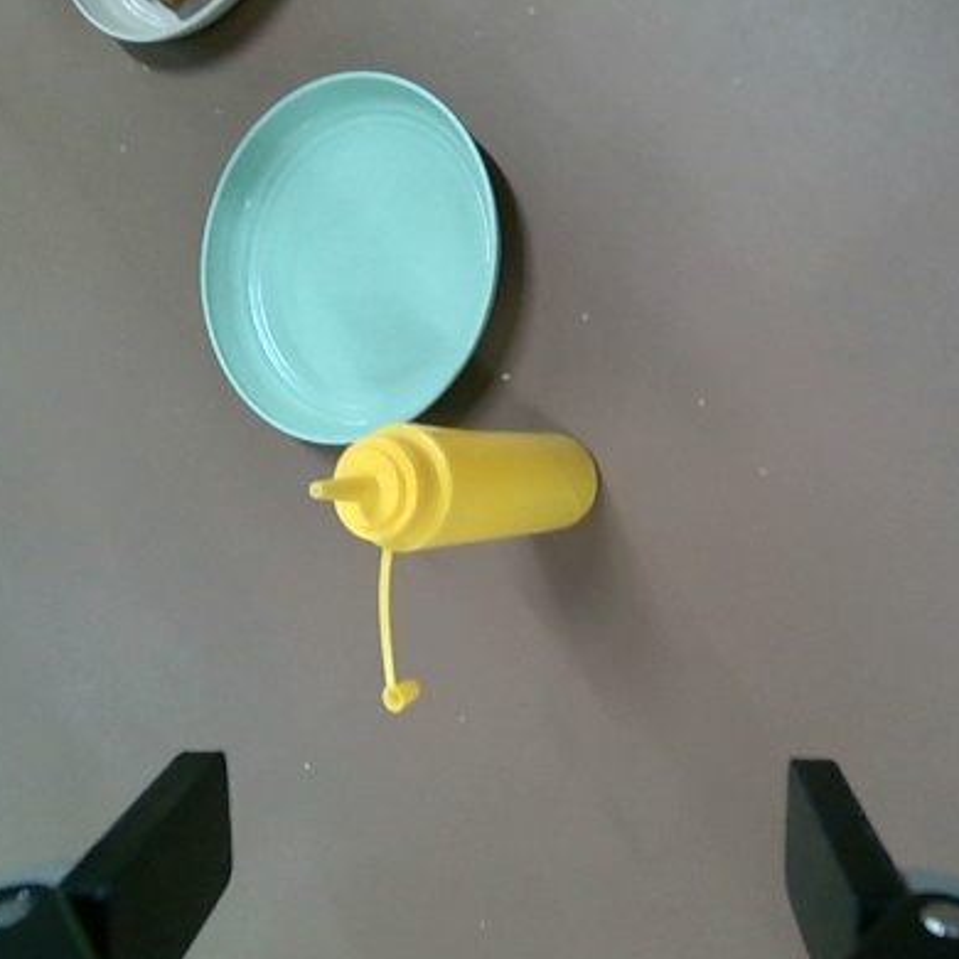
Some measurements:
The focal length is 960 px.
Q1. How far is the mint-green plate at <352, 244> from where the fingertips are (centimeters)? Return JSON.
A1. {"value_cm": 41.9}

Q2. Compute the lateral displacement of the yellow squeeze bottle at <416, 488> from the center of the fingertips. [centimeters] Return JSON. Use signs: + is right.
A2. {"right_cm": -4.5}

Q3. How far does the TCP still need to travel forward to reach the level of the yellow squeeze bottle at <416, 488> (centimeters)? Return JSON.
A3. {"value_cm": 17.9}

